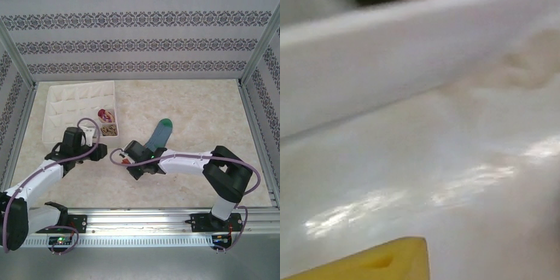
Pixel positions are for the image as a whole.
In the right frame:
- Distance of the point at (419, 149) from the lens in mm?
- 196 mm
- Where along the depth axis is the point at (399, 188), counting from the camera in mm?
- 191 mm
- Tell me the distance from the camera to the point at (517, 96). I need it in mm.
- 214 mm
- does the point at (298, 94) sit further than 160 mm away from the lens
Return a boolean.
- False
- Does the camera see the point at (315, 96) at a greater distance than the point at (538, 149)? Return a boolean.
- False
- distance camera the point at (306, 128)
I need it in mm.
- 184 mm
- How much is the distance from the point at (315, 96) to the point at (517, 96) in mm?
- 111 mm
